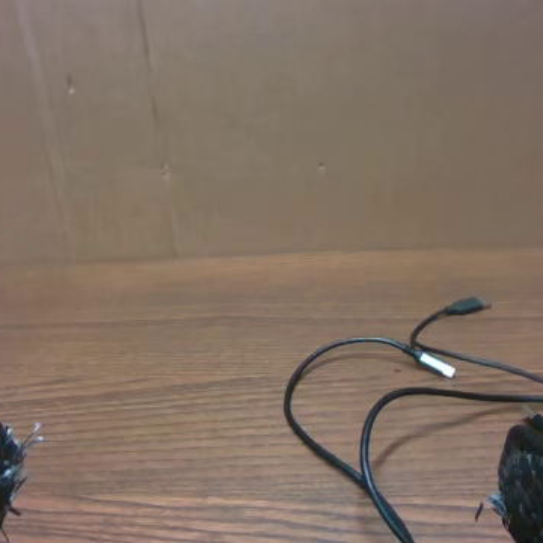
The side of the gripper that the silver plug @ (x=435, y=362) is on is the right.
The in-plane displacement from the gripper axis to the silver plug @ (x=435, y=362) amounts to 5.5 in right and 6.5 in down.
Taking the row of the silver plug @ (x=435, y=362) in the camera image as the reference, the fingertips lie below it.
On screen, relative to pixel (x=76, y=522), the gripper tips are higher.
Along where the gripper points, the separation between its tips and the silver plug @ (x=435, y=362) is 10.4 in.
